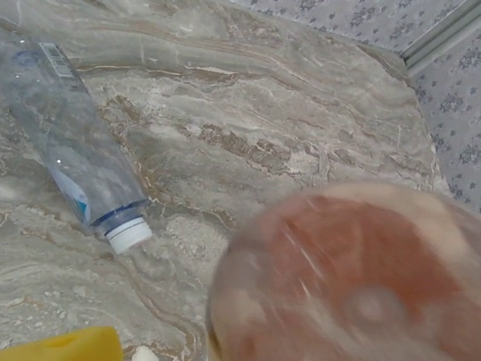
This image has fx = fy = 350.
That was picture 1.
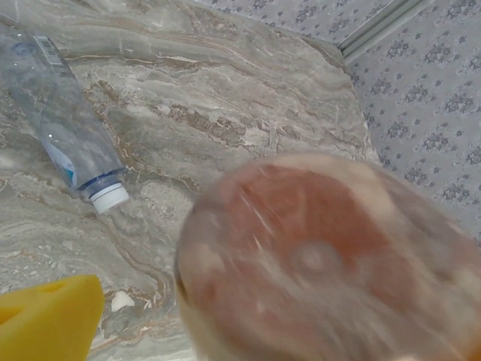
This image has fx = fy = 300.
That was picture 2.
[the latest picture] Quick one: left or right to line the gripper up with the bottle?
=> left
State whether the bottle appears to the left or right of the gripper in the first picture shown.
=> left
